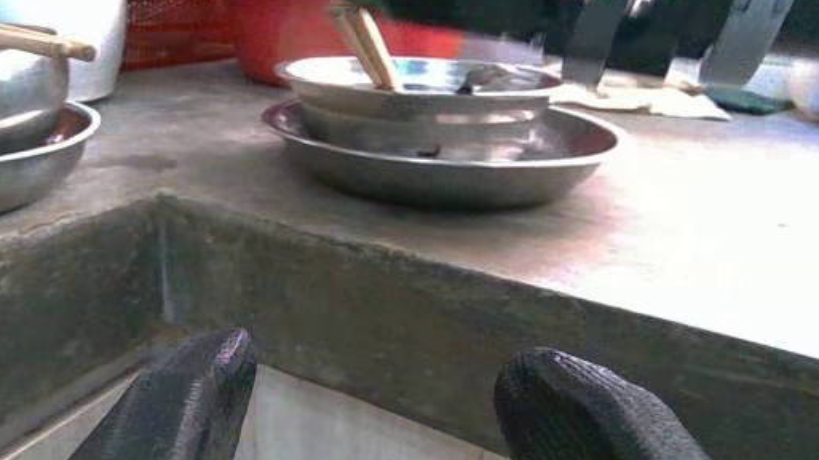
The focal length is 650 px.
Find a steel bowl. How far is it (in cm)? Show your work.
Pixel: (423, 120)
Edge pixels: (300, 99), (541, 115)
Size in pixels = sqrt((541 - 300)^2 + (115 - 99)^2) = 242 px
Physical size ≈ 11.8 cm
Distance = focal length * physical size / size in pixels = 650 * 11.8 / 242 = 31.7 cm
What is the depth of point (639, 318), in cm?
21.4
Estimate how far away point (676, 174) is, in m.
0.381
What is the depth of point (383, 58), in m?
0.309
